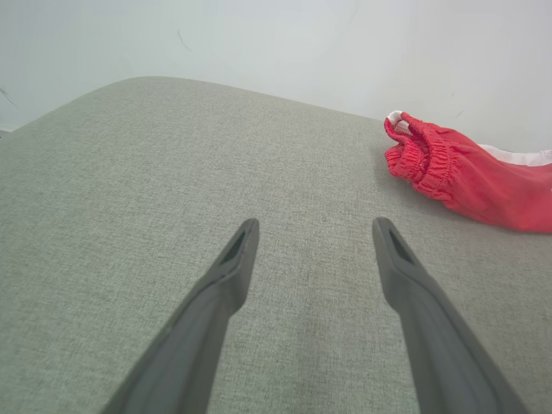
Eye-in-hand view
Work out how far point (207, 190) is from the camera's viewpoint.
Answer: I'd say 0.240 m.
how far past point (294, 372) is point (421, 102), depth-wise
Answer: by 0.410 m
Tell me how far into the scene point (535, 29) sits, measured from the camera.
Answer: About 0.441 m.
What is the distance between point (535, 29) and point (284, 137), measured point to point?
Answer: Around 0.540 m.
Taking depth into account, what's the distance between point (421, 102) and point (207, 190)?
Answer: 0.527 m or so.
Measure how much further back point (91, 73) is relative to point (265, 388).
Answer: Just about 0.517 m.
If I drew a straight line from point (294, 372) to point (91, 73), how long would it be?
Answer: Looks like 0.762 m.
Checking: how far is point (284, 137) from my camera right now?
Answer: Point (284, 137) sits about 0.319 m away.
